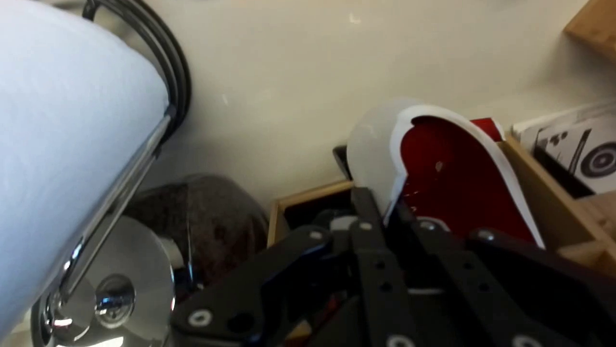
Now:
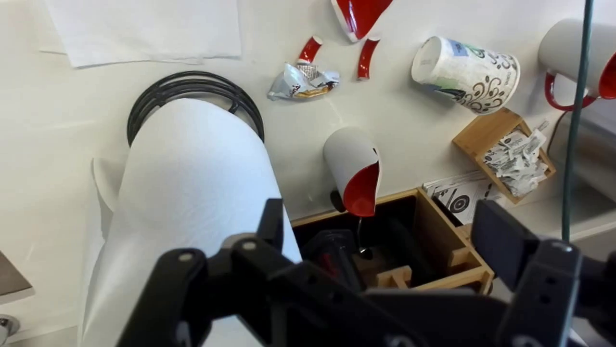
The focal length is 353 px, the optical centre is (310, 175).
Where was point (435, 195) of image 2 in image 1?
[539, 146]
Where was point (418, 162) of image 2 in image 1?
[492, 82]
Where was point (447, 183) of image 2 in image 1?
[566, 121]
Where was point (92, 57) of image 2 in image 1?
out of view
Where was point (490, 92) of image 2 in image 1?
out of view
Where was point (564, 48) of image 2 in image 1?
out of view
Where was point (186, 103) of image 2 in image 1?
out of view
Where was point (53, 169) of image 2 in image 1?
out of view
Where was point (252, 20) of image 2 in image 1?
out of view
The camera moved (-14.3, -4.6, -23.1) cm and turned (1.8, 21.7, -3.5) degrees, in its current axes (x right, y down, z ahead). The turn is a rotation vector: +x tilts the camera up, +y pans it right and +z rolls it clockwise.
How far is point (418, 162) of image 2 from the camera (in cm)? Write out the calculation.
Match in image 1: (492, 82)
Lens distortion: small
Corrected for the turn = (492, 82) rotated by (-1.8, -21.7, 3.5) degrees = (348, 109)
Disparity in x = 348 - 418 = -70 px
Pixels from centre = 348 - 310 = 38 px
Depth = (focal length * move right - pixels from centre * move ahead) / disparity = (353 * (-14.3) - 38 * (-23.1)) / (-70) = (-5047.9 - (-877.8)) / (-70) = -4170.1 / (-70) = 59.6 cm
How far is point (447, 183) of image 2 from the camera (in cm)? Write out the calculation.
Match in image 1: (566, 121)
Lens distortion: small
Corrected for the turn = (566, 121) rotated by (-1.8, -21.7, 3.5) degrees = (401, 150)
Disparity in x = 401 - 447 = -46 px
Pixels from centre = 401 - 310 = 91 px
Depth = (focal length * move right - pixels from centre * move ahead) / disparity = (353 * (-14.3) - 91 * (-23.1)) / (-46) = (-5047.9 - (-2102.1)) / (-46) = -2945.8 / (-46) = 64.0 cm
